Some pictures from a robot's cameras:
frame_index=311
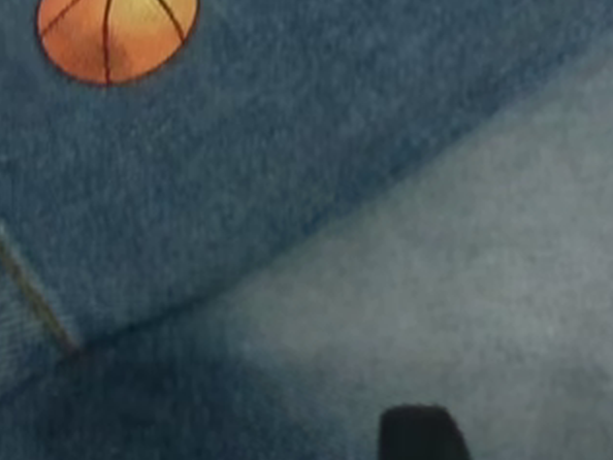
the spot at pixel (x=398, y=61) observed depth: 18.6 centimeters.
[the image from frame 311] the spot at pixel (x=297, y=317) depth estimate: 17.3 centimeters.
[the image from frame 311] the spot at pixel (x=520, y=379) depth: 16.9 centimeters.
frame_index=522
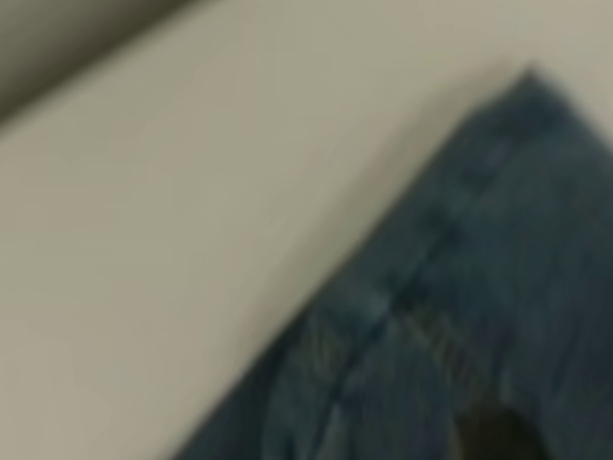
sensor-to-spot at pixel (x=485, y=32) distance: 44.1 centimeters.
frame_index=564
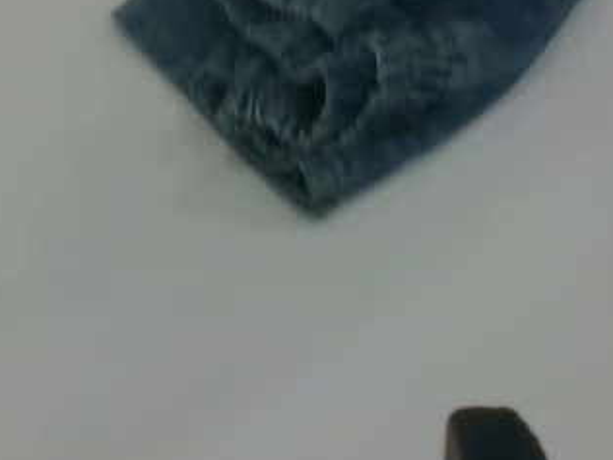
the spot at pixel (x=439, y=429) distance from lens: 53.3 centimeters.
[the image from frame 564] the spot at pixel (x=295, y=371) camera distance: 55.2 centimeters.
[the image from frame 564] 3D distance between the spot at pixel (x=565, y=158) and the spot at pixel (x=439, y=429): 15.8 centimeters.
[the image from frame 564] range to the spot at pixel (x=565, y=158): 60.0 centimeters.
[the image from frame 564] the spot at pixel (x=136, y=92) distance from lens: 64.4 centimeters.
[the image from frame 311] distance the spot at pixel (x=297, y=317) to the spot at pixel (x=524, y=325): 3.2 centimeters.
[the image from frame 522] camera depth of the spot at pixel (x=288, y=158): 46.7 centimeters.
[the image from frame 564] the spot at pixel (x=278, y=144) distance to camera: 59.9 centimeters.
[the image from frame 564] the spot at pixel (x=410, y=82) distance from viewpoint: 60.3 centimeters.
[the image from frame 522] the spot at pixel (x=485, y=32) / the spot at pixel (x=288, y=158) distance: 9.0 centimeters.
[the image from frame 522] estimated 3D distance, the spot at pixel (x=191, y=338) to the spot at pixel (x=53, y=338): 5.5 centimeters.
